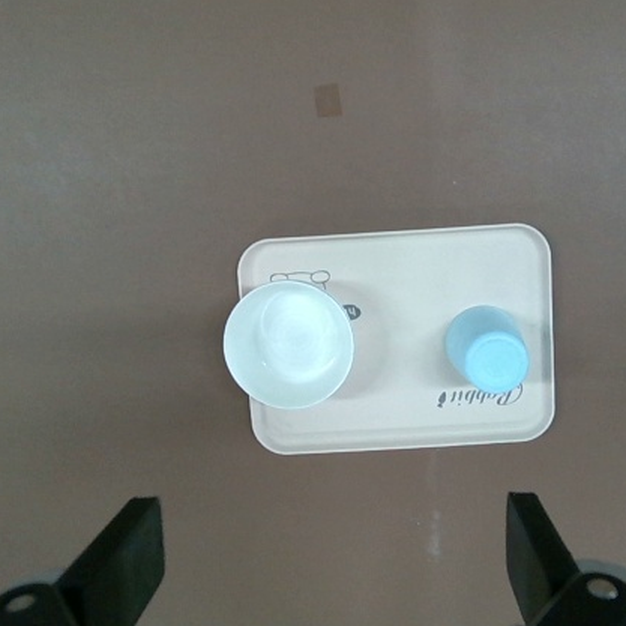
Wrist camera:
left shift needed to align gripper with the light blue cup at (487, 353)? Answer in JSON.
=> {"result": false}
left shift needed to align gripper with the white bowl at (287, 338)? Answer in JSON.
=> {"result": true}
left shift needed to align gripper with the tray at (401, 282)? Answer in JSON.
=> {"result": false}
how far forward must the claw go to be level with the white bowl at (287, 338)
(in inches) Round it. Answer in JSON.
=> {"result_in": 16}
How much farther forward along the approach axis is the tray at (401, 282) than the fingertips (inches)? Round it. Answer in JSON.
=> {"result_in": 16}
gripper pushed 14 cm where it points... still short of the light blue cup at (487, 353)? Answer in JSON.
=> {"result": true}
